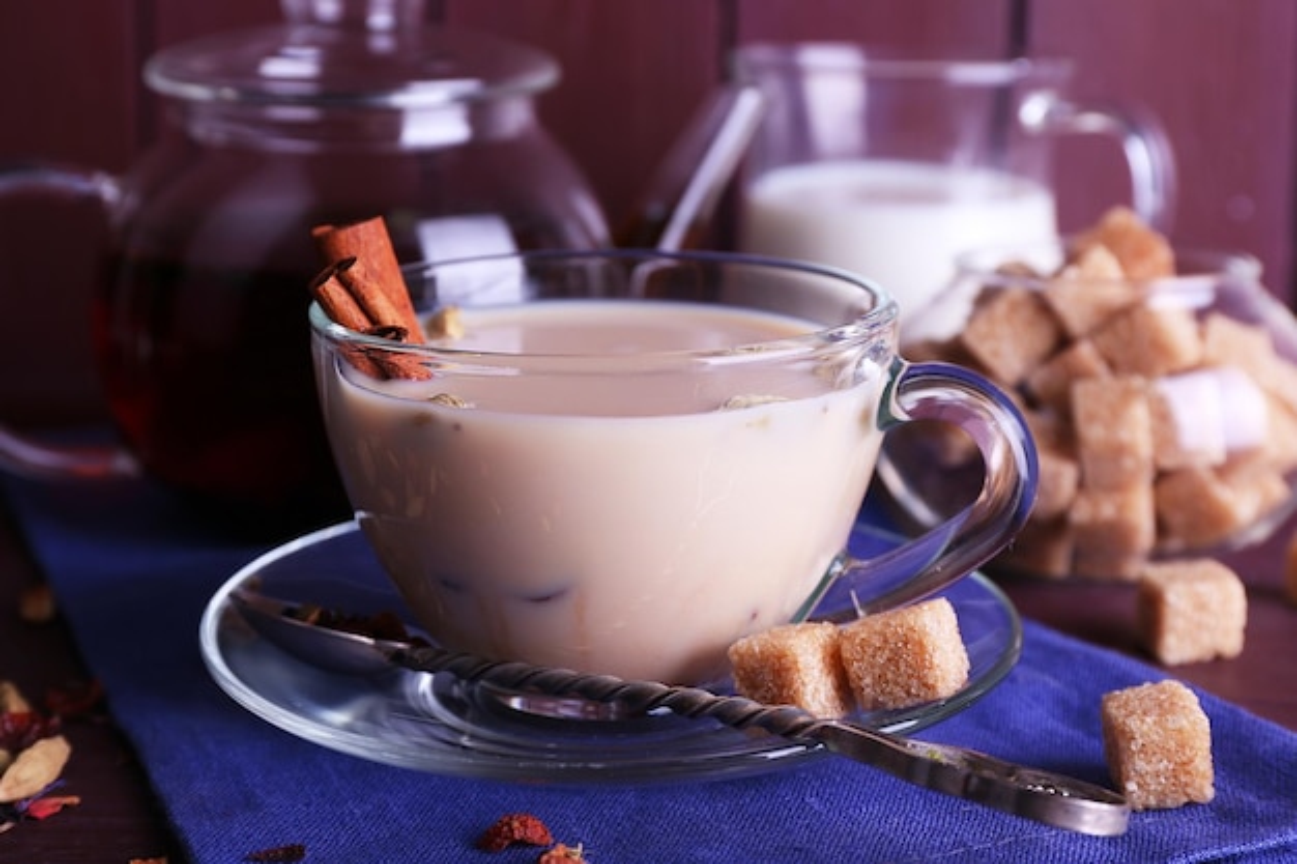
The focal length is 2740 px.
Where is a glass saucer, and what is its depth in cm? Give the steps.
Pixel: (492, 715)
Endpoints: (212, 672), (1001, 678)
Size in pixels = √((1001 - 212)² + (678 - 672)²) = 789 px
Physical size ≈ 13.2 cm
Depth = focal length · physical size / size in pixels = 2740 · 13.2 / 789 = 45.8 cm
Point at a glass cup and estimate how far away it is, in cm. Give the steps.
Pixel: (647, 456)
Endpoints: (336, 450), (1032, 456)
Size in pixels = √((1032 - 336)² + (456 - 450)²) = 696 px
Physical size ≈ 11.6 cm
Depth = focal length · physical size / size in pixels = 2740 · 11.6 / 696 = 45.7 cm
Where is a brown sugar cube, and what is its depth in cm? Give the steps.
Pixel: (904, 655)
Endpoints: (846, 670), (962, 641)
Size in pixels = √((962 - 846)² + (670 - 641)²) = 120 px
Physical size ≈ 1.9 cm
Depth = focal length · physical size / size in pixels = 2740 · 1.9 / 120 = 43.4 cm
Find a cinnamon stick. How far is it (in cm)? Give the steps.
Pixel: (367, 295)
Endpoints: (338, 226), (402, 376)
Size in pixels = √((402 - 338)² + (376 - 226)²) = 163 px
Physical size ≈ 2.8 cm
Depth = focal length · physical size / size in pixels = 2740 · 2.8 / 163 = 47.1 cm
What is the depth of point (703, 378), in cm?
44.0
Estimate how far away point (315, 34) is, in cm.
57.9
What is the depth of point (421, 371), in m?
0.447
